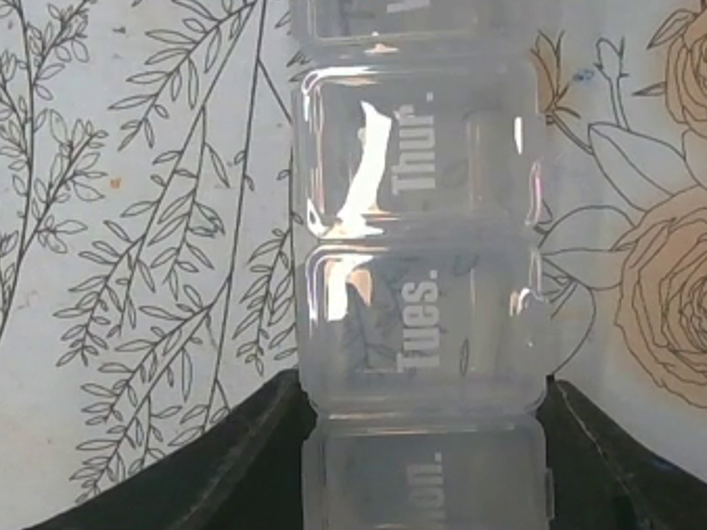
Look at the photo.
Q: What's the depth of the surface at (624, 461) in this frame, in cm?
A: Maybe 9.7 centimetres.
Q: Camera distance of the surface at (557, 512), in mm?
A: About 122 millimetres.
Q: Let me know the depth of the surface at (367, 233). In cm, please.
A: 13.1 centimetres or so.
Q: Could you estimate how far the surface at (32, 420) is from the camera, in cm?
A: I'd estimate 16.9 centimetres.
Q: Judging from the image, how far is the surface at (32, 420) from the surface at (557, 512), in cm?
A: Somewhere around 10.7 centimetres.
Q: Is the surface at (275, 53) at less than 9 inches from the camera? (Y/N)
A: Y
